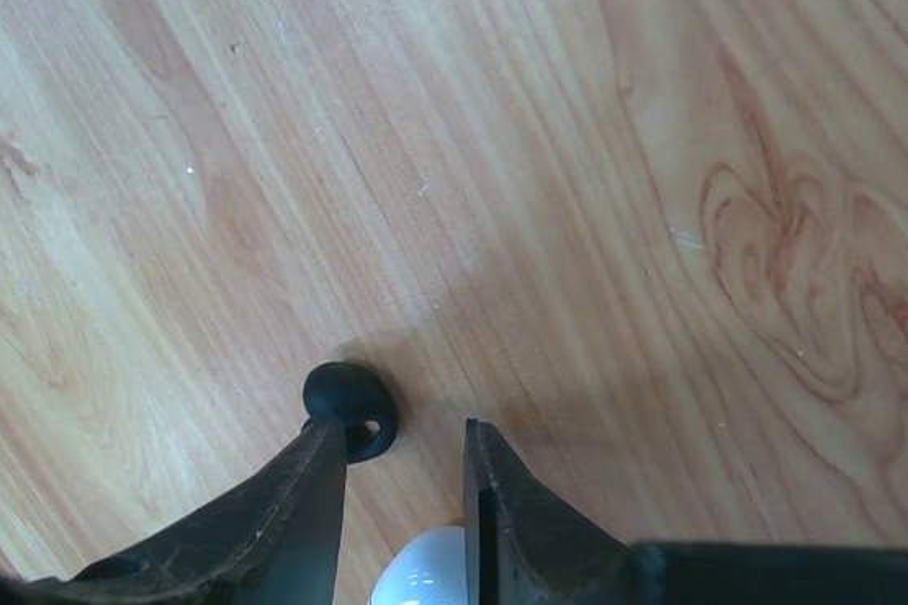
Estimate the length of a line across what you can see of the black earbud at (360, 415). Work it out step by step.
Actual size ≈ 2.5 cm
Endpoints: (315, 368), (390, 446)
Size in pixels = √((390 − 315)² + (446 − 368)²) = 108 px
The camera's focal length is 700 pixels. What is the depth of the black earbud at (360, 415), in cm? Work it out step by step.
Distance from the camera = focal length × actual size ÷ size in pixels = 700 × 2.5 ÷ 108 = 16.2 cm
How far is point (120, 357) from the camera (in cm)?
19.9
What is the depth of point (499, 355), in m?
0.146
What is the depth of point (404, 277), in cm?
14.9
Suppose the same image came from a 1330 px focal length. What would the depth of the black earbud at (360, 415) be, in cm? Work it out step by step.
Distance from the camera = focal length × actual size ÷ size in pixels = 1330 × 2.5 ÷ 108 = 30.8 cm
